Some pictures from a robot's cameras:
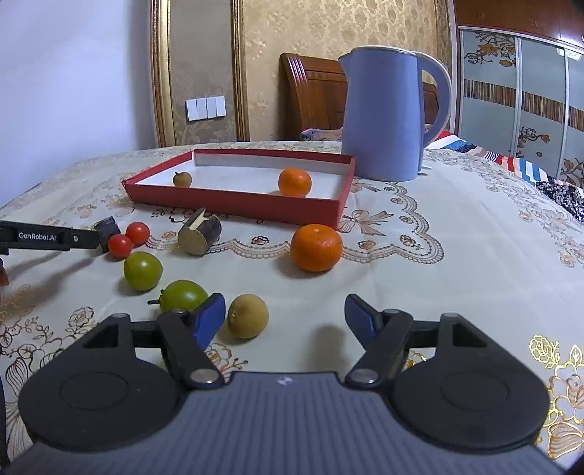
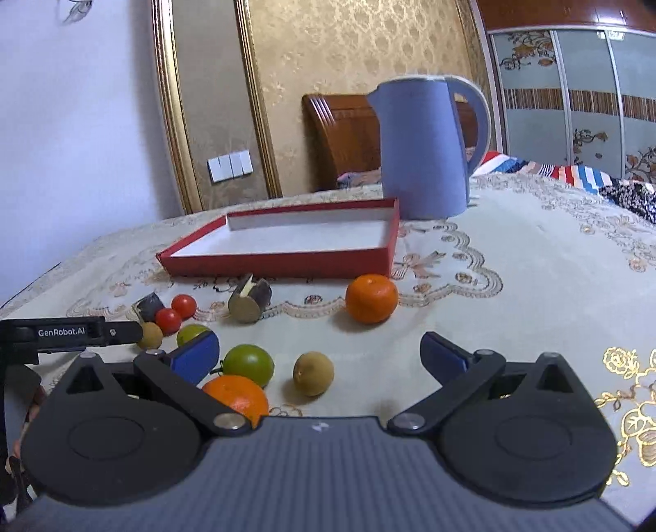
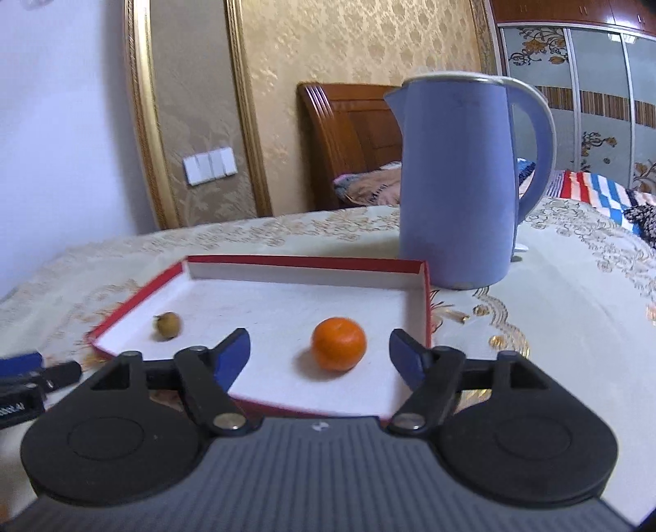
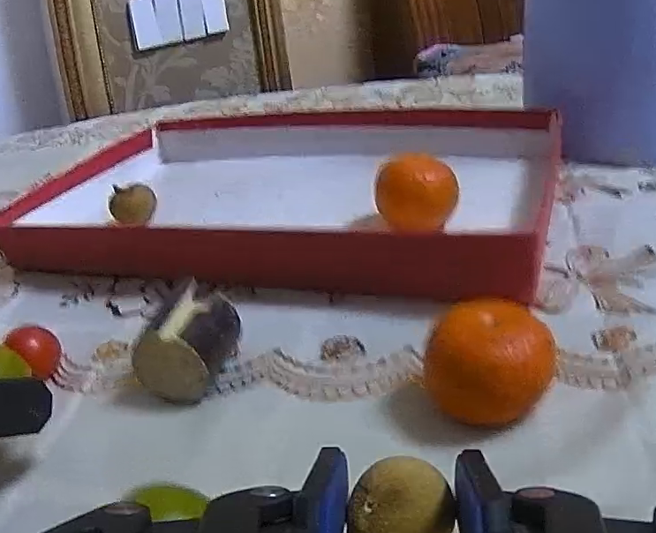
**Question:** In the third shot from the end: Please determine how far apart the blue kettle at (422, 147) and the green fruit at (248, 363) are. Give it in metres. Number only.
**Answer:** 0.404

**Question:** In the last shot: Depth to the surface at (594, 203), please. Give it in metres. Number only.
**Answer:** 0.357

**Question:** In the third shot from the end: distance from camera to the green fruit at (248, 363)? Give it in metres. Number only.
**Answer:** 0.191

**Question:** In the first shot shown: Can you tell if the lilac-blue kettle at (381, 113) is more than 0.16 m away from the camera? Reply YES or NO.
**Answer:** YES.

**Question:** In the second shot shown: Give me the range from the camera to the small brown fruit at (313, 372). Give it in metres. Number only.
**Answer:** 0.181

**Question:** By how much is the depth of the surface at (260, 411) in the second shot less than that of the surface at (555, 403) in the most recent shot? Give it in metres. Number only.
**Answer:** 0.058

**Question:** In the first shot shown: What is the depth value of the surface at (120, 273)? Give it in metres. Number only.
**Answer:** 0.230

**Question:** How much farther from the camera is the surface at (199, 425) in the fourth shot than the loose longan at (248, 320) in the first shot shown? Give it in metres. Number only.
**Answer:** 0.073

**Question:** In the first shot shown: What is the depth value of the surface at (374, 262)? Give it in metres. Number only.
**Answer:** 0.236

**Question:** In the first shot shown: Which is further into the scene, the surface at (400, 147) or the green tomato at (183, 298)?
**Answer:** surface at (400, 147)

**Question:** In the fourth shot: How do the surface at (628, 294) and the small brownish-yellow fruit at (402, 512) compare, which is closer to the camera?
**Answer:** small brownish-yellow fruit at (402, 512)

